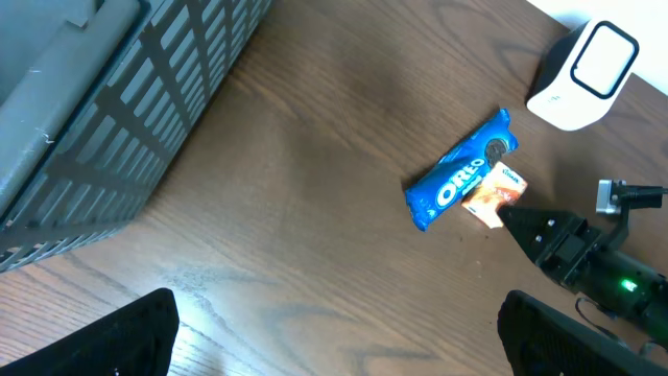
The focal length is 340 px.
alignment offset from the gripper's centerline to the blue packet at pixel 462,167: right: 0.154 metres, down: 0.086 metres
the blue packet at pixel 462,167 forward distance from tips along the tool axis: 0.310 metres
